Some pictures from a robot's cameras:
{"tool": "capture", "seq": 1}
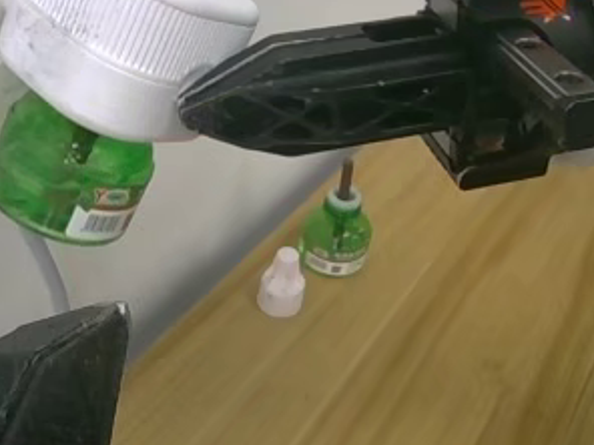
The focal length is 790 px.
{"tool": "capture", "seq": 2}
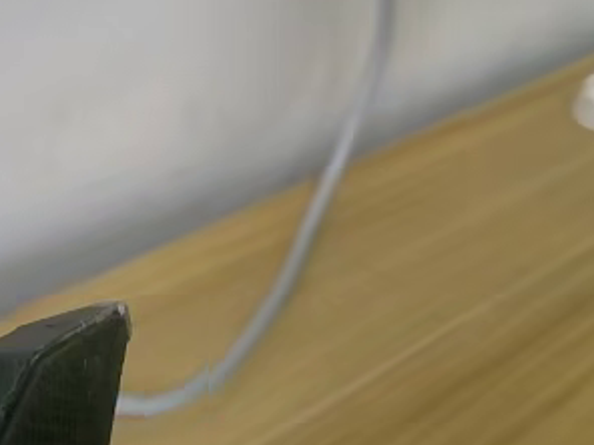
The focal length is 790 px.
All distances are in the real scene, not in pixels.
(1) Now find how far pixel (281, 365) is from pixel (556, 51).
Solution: 29.8 cm
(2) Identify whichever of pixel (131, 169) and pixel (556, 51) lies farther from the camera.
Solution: Pixel (556, 51)
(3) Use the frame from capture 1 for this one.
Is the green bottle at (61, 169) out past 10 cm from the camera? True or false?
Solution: True
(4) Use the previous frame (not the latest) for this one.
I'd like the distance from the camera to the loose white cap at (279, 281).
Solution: 44.7 cm
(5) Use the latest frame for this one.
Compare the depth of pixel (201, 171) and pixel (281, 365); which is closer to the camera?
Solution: Pixel (281, 365)
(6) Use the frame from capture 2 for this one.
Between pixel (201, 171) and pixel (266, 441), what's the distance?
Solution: 14.2 cm
